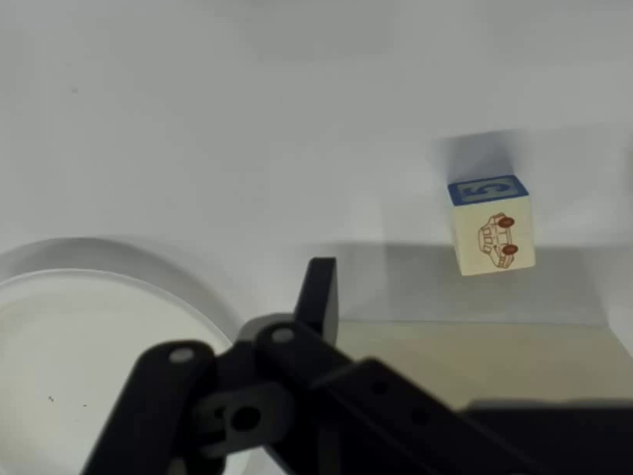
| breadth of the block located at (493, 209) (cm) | 3.1 |
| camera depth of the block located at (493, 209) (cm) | 21.8 |
